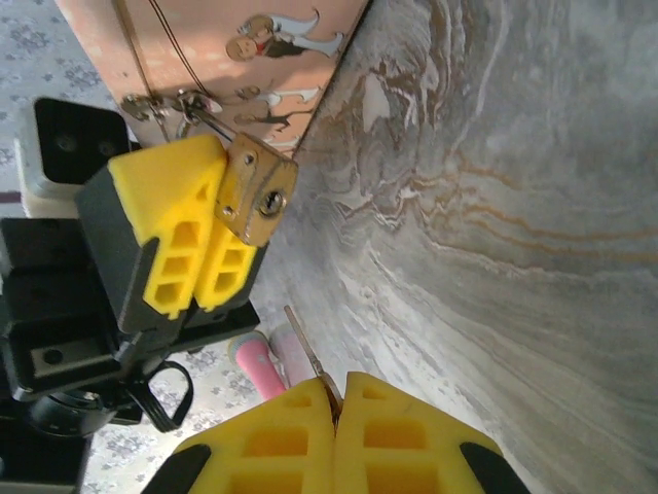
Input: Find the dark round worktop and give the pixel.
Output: I don't see any dark round worktop in this image.
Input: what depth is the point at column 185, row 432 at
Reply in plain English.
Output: Its depth is about 64.9 cm.
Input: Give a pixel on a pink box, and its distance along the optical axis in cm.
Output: column 206, row 40, 13.0 cm
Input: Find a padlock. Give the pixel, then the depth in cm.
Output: column 257, row 190, 12.2 cm
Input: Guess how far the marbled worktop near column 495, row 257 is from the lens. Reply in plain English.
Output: Approximately 8.5 cm.
